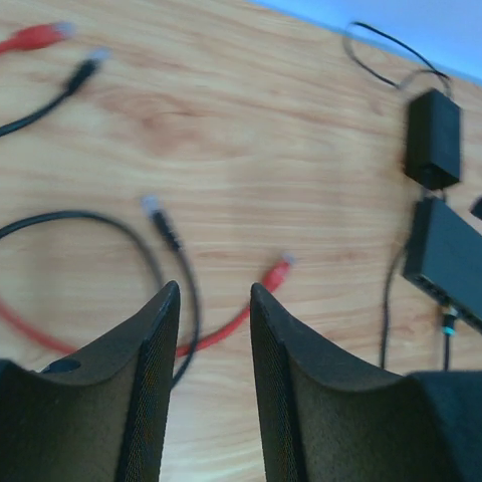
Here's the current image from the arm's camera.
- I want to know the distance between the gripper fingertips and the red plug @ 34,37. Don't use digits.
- Twenty-four centimetres
